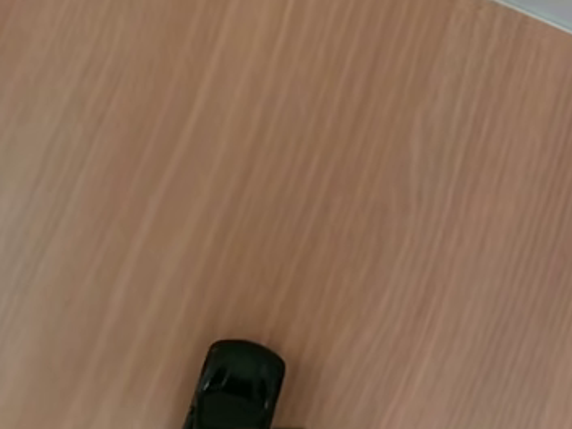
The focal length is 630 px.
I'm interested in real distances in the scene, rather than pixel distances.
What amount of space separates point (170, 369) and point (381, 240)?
0.088 meters

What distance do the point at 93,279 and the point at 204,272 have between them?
0.039m

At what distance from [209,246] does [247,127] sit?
0.150 feet

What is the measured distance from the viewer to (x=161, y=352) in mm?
220

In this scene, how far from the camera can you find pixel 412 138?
0.773ft

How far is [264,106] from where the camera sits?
236 mm

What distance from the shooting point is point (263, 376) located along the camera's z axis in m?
0.206

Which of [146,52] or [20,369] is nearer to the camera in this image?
[20,369]

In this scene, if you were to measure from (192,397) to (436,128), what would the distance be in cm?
13.3

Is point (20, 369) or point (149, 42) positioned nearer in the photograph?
point (20, 369)

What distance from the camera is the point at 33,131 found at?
0.762 feet

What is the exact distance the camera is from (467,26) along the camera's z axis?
0.799 feet

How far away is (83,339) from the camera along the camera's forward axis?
0.723ft

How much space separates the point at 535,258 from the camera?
0.230m

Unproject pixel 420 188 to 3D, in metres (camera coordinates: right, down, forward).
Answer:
(0.050, -0.009, 0.233)

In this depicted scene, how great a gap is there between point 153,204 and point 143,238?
0.013 meters

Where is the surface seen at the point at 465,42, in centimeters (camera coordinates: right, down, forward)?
(6.9, -6.5, 24.2)

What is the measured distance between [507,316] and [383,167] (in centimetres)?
7.2

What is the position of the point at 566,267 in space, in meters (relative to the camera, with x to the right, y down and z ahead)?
(0.106, 0.020, 0.229)

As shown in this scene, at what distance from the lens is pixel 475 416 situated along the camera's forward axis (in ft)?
0.718
